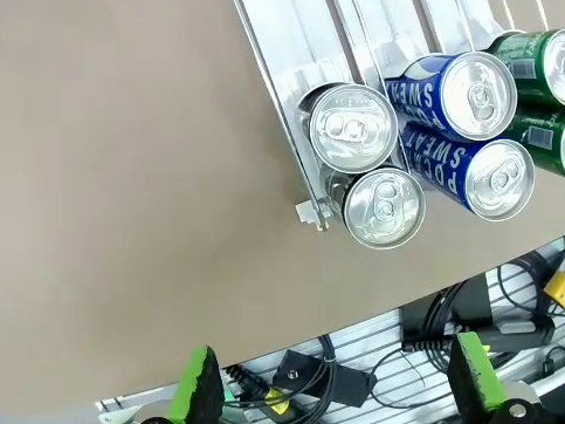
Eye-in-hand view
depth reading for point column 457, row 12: 33.0 cm.
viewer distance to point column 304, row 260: 39.8 cm.
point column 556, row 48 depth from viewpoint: 21.5 cm.
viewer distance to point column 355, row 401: 60.5 cm.
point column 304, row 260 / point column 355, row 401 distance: 33.4 cm.
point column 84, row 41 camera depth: 32.8 cm.
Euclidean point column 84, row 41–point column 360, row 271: 33.6 cm.
